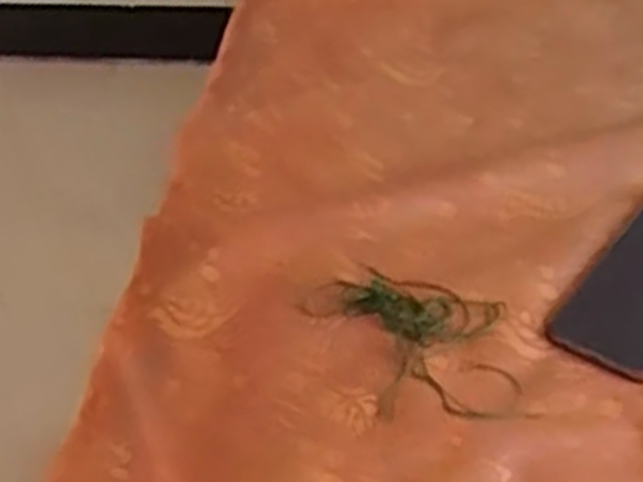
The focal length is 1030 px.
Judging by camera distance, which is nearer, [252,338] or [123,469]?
[123,469]

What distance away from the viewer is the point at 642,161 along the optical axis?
765 millimetres

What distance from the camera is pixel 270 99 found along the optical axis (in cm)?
85.9

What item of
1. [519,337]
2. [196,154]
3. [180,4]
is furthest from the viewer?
[180,4]

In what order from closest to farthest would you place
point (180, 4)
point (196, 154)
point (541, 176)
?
1. point (541, 176)
2. point (196, 154)
3. point (180, 4)

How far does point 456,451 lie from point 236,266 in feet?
0.744

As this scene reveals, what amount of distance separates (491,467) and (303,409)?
4.90 inches

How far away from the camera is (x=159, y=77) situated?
192.6cm

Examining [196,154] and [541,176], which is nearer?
[541,176]

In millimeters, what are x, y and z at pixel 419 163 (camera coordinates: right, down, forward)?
(75, -59, 787)

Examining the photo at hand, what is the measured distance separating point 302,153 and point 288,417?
24.2 cm

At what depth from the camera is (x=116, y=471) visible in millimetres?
642

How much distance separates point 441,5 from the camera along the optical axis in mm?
901

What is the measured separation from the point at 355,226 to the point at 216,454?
0.668 ft

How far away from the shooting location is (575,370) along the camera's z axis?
649mm

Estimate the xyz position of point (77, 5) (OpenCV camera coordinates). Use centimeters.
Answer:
(-41.7, -40.3, 182.0)

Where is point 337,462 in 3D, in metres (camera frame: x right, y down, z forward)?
(0.009, 0.133, 0.613)

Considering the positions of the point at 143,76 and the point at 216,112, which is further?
the point at 143,76

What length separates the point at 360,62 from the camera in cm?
86.4

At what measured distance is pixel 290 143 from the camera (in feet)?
2.686

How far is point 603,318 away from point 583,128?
18.5 cm

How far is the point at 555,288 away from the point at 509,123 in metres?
0.167

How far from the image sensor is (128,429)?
66.8 cm
